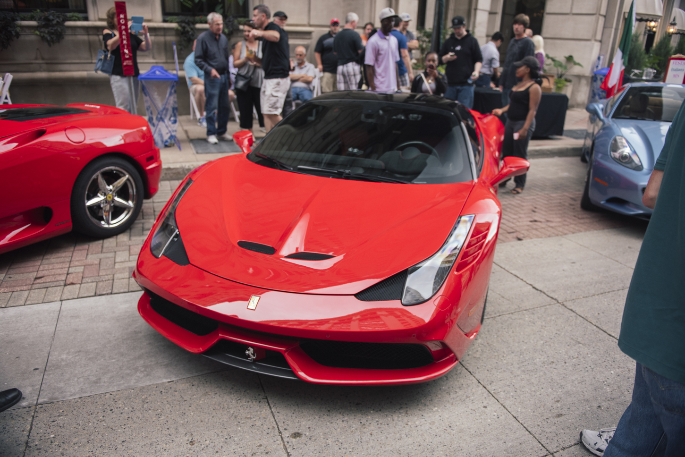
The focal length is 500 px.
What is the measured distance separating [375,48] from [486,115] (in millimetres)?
2439

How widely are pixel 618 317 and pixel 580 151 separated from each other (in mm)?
6568

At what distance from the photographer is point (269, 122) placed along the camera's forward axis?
23.4ft

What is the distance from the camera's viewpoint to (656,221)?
4.66 ft

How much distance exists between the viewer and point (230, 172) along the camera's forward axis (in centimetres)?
335

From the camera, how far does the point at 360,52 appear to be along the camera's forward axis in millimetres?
7961

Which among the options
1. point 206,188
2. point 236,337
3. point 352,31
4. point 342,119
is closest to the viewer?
point 236,337

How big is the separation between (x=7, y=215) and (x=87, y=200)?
0.67 meters

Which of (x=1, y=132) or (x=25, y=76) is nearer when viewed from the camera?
(x=1, y=132)

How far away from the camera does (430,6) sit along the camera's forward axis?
45.0 ft

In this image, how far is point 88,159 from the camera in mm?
3885

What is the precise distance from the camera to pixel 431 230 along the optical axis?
2.61 meters

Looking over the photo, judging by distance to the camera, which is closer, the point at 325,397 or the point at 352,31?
the point at 325,397

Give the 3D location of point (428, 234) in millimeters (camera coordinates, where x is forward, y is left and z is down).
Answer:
(2579, -444, 30)

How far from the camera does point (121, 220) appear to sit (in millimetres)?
4330

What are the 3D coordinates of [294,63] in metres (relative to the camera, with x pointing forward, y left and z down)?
(9.54, 0.92, -3.18)

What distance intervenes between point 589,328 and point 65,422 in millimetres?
3061

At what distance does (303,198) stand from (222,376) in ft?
3.55

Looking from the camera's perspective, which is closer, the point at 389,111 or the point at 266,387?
the point at 266,387

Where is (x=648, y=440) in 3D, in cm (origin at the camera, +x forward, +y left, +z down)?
(164, -100, 69)

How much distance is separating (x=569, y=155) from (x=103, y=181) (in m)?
7.98

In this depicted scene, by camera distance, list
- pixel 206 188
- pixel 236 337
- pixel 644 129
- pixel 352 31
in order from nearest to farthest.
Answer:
pixel 236 337, pixel 206 188, pixel 644 129, pixel 352 31

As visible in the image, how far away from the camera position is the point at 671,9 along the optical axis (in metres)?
17.0
